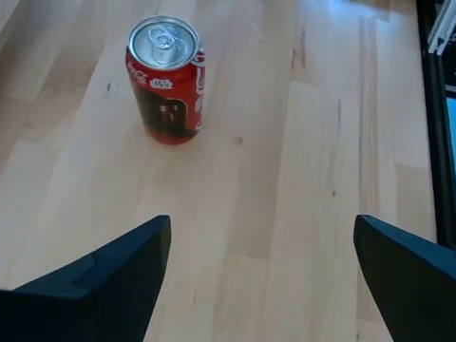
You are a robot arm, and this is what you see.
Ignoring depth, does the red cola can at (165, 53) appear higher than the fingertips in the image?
Yes
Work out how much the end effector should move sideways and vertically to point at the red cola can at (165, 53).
Left by 6.1 cm, then up by 6.2 cm
